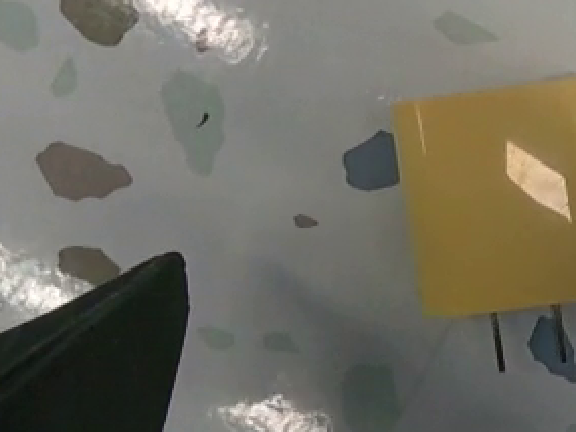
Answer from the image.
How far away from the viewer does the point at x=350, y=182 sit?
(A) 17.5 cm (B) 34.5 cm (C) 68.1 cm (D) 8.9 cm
A
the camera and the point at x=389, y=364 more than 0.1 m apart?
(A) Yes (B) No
A
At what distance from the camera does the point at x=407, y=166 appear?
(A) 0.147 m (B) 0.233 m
A
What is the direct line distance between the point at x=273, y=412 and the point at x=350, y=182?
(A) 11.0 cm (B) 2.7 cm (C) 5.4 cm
C
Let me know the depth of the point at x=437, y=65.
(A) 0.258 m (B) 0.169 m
B
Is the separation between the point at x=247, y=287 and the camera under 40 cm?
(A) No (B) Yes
B
